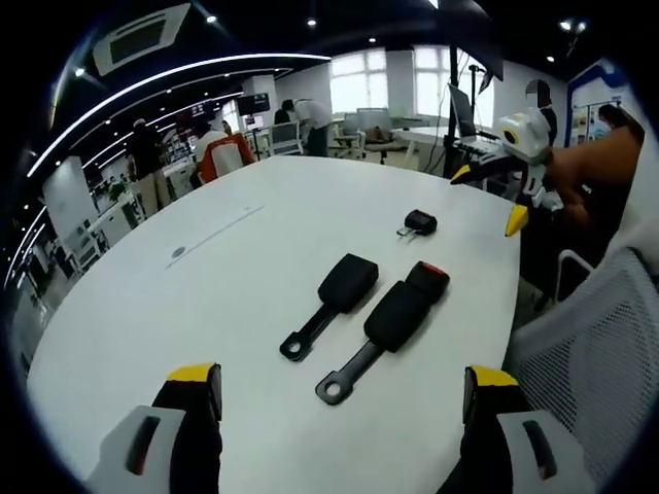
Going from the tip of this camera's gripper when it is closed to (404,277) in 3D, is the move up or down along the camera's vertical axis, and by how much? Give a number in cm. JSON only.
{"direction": "up", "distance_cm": 4.0}

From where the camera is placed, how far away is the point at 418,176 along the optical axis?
2.047ft

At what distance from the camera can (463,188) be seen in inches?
21.35

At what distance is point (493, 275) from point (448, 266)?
79mm

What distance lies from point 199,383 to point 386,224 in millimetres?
377

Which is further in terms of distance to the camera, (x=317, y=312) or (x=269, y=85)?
(x=269, y=85)

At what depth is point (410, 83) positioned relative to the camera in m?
2.994

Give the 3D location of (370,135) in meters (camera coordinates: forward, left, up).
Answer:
(2.889, -0.469, 1.950)

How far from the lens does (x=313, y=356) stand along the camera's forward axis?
21.0 cm

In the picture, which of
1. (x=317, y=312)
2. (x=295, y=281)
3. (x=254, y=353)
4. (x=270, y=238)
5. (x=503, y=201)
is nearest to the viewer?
(x=254, y=353)

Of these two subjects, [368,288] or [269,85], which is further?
[269,85]

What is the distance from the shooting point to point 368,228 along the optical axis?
38.6 centimetres

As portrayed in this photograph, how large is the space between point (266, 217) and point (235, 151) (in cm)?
138.9

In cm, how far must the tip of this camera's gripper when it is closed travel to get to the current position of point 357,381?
9.0

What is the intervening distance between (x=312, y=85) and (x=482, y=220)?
556.4cm

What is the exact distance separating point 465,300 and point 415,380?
13.2 cm

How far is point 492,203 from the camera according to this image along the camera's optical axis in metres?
0.471

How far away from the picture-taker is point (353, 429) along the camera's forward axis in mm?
150

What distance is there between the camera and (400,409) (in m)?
0.161

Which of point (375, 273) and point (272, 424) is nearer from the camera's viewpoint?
point (272, 424)

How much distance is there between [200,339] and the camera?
0.737 feet

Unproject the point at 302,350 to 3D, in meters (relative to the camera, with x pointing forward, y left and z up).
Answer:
(0.212, 0.038, -0.090)

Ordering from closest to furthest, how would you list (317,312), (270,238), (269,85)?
(317,312) → (270,238) → (269,85)

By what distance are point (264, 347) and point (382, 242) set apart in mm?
241

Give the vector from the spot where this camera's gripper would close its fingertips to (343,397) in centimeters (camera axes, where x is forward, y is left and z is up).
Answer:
(5.7, 0.0, -6.4)

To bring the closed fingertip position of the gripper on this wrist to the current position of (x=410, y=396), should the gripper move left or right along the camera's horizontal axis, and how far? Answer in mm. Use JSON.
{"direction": "right", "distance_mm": 63}

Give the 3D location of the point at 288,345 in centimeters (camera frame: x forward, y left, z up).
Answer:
(21.7, 5.4, -8.7)
